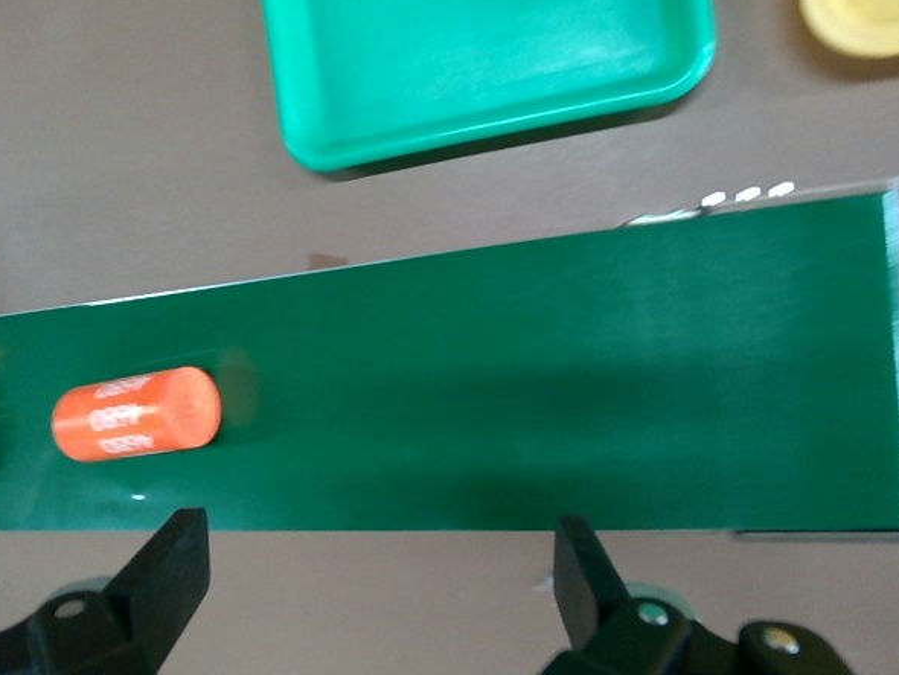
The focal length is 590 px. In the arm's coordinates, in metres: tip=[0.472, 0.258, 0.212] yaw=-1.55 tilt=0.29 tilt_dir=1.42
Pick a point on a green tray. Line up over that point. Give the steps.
Green tray: at (410, 49)
Going straight down, the gripper lands at: (484, 406)
Gap right in the image ≈ -0.057 m
Gap up in the image ≈ 0.210 m
Image right, in the arm's axes = (cos(yaw), sin(yaw)) = (cos(-1.55), sin(-1.55)) = (0.021, -1.000)
Image up, in the arm's axes = (-sin(yaw), cos(yaw)) = (1.000, 0.021)
Move = gap right × image right + gap up × image up = -0.057 × (0.021, -1.000) + 0.210 × (1.000, 0.021) = (0.209, 0.061) m
Goal = tip + move = (0.472, 0.258) + (0.209, 0.061) = (0.681, 0.319) m
Distance to move = √(0.209² + 0.061²) = 0.218 m
Lined up already (within 0.02 m)? 0.218 ≥ 0.02, so no
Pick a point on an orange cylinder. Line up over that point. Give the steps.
Orange cylinder: at (169, 409)
Going straight down, the gripper lands at: (484, 406)
Gap right in the image ≈ -0.178 m
Gap up in the image ≈ -0.005 m
Image right, in the arm's axes = (cos(yaw), sin(yaw)) = (cos(-1.55), sin(-1.55)) = (0.021, -1.000)
Image up, in the arm's axes = (-sin(yaw), cos(yaw)) = (1.000, 0.021)
Move = gap right × image right + gap up × image up = -0.178 × (0.021, -1.000) + (-0.005) × (1.000, 0.021) = (-0.009, 0.178) m
Goal = tip + move = (0.472, 0.258) + (-0.009, 0.178) = (0.463, 0.436) m
Distance to move = √((-0.009)² + 0.178²) = 0.178 m
Lined up already (within 0.02 m)? 0.178 ≥ 0.02, so no
